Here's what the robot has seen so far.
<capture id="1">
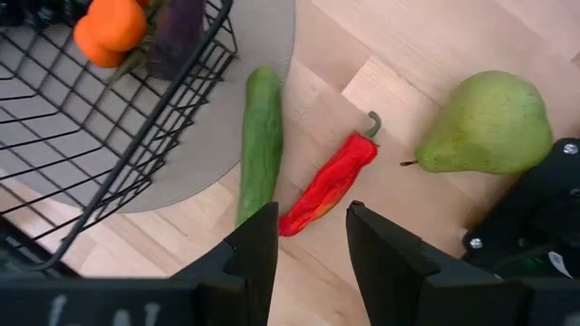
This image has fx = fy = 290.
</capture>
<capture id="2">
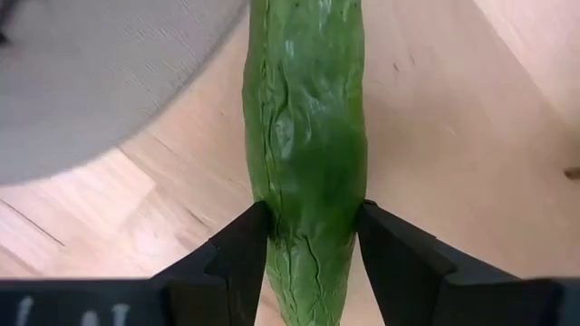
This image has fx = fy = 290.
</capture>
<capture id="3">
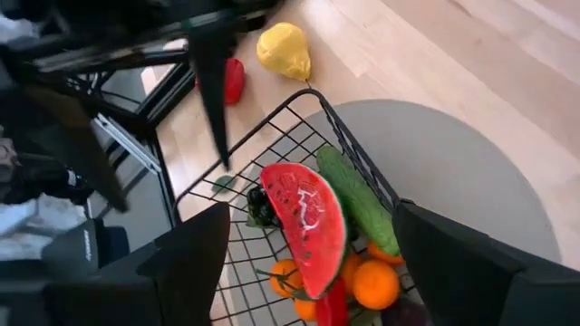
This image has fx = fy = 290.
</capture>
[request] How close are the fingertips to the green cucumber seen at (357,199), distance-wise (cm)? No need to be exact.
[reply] Roughly 20 cm
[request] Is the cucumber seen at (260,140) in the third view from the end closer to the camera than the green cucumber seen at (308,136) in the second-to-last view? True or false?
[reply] False
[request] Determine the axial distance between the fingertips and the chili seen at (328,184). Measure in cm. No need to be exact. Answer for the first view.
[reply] Roughly 14 cm
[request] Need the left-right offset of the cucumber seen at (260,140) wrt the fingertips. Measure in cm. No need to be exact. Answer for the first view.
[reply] Left 4 cm
